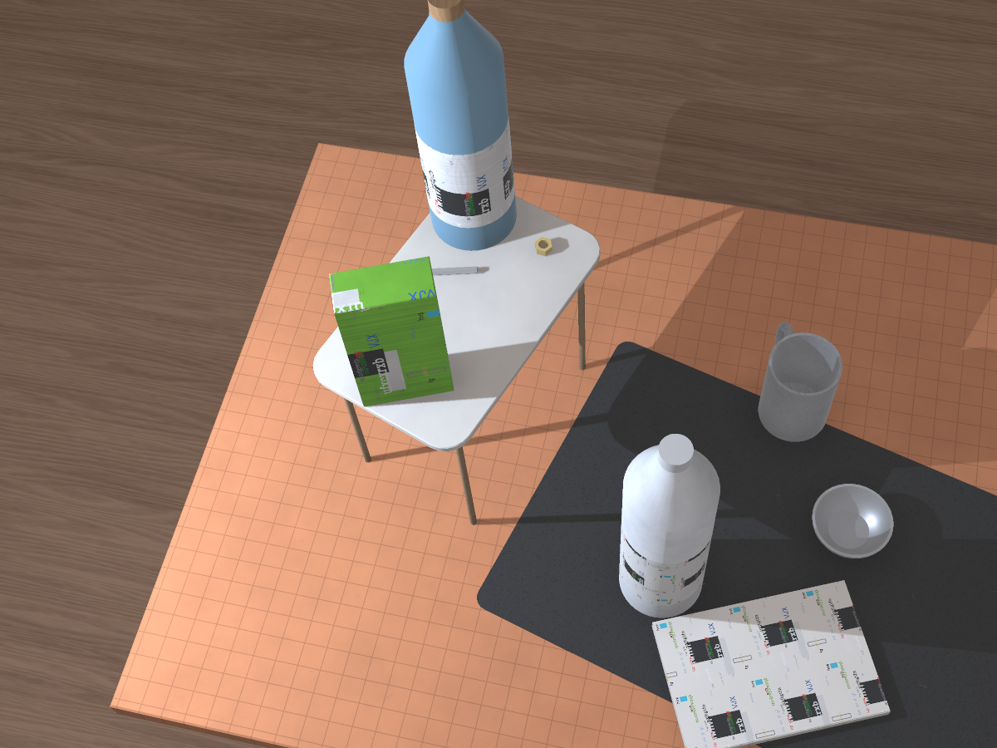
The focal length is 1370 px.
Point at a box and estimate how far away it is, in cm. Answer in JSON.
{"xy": [392, 330], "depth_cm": 119.2}
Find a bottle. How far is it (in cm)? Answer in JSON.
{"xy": [462, 127], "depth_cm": 121.3}
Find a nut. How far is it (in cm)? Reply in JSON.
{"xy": [543, 242], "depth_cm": 137.6}
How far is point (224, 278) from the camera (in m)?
2.657
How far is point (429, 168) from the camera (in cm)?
128.9
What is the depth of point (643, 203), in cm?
168.1
